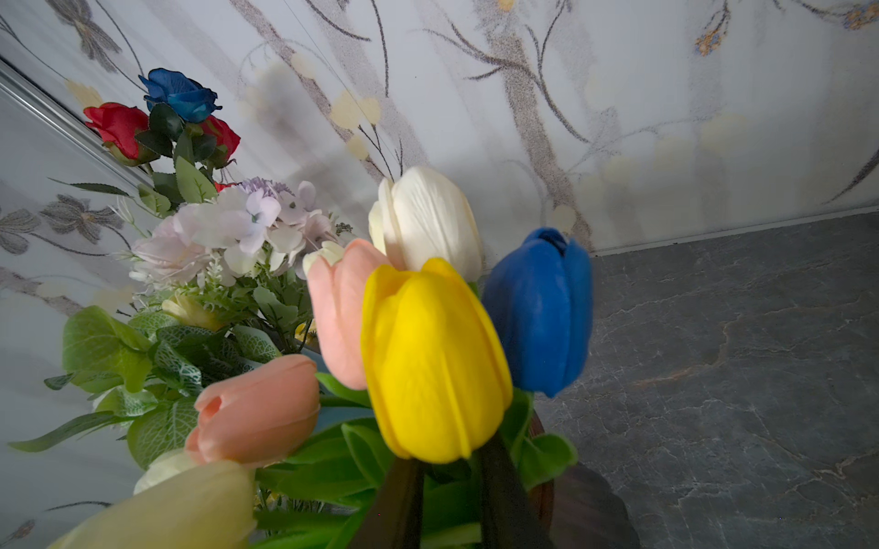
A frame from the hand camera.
What lateral offset do the fingertips have to make up to be aligned with the white tulip seen at (428,218)?
7 millimetres to the left
The white tulip seen at (428,218): does the gripper go up or down in its camera picture to point straight at it?
A. up
B. down
A
how far left or right do the fingers have to go to be in line with the yellowish bud seen at (190,309)
A. 194 millimetres to the right
B. 194 millimetres to the left
B
Looking through the gripper camera, what's the vertical distance between the gripper's aim line and the pink tulip seen at (340,309)?
A. 35 millimetres down
B. 35 millimetres up
B
What is the remaining forward travel for the fingers to reach the white tulip seen at (428,218)?
A. 115 millimetres
B. 21 millimetres
C. 38 millimetres
D. 66 millimetres
C
